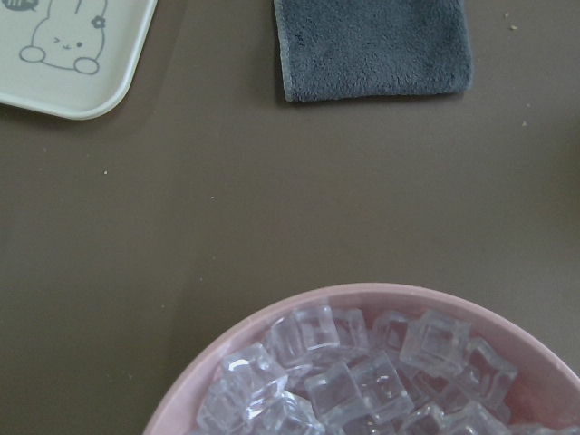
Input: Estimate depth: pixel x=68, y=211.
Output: around 28.1 centimeters
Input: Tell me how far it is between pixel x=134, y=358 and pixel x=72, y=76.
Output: around 19.8 centimeters
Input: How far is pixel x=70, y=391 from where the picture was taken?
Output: around 26.5 centimeters
